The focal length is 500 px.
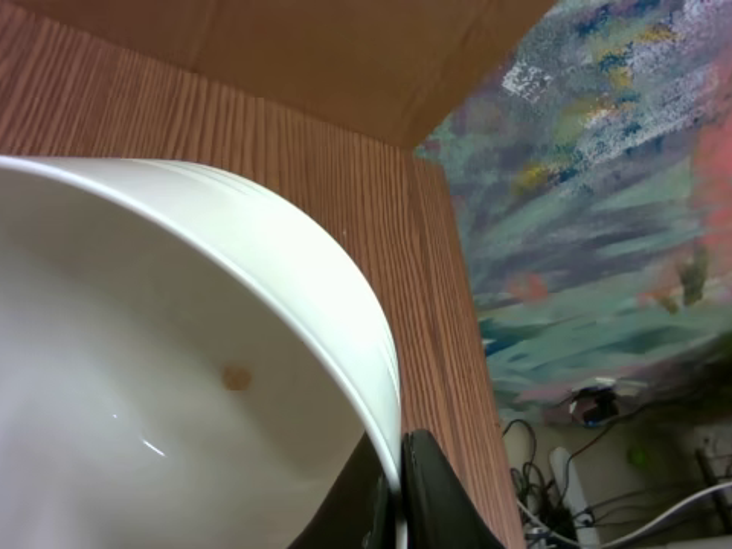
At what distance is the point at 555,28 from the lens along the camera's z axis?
38.5 cm

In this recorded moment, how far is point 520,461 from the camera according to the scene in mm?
1368

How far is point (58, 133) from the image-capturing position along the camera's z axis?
0.316 meters

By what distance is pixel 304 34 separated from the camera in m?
0.373

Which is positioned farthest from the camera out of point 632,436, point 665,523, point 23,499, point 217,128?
point 632,436

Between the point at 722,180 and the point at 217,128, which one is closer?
the point at 217,128

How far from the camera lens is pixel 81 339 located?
0.448ft

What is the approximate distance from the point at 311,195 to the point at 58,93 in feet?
0.582

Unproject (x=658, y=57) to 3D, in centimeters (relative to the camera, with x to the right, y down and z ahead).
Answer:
(25.5, -19.0, 41.2)

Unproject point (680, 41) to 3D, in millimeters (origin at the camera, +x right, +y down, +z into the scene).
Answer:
(268, -198, 400)

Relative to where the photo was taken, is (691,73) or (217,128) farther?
(691,73)

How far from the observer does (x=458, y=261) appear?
1.447 ft

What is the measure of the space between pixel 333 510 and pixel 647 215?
668 mm

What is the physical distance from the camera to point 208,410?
14.4cm

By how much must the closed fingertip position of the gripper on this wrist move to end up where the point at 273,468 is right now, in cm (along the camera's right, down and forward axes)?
(-3.1, 1.9, 4.3)

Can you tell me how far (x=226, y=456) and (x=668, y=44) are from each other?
466mm

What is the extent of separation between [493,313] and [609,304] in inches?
7.95

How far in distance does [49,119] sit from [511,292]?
0.629 meters

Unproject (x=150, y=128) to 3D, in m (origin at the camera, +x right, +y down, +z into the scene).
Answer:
(-0.149, -0.101, 0.350)

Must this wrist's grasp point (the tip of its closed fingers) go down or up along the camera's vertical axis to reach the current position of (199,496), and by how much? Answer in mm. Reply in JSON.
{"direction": "down", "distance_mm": 26}

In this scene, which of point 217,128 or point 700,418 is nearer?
point 217,128

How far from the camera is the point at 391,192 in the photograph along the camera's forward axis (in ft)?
1.447

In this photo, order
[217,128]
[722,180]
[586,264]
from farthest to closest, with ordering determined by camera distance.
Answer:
[586,264] → [722,180] → [217,128]

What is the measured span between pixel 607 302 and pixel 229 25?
2.372 feet

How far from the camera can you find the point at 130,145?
0.337 meters

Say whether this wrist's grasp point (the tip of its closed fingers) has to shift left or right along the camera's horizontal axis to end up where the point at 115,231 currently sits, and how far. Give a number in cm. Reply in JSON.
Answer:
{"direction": "left", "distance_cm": 6.5}

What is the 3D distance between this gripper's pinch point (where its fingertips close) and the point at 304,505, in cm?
4.8
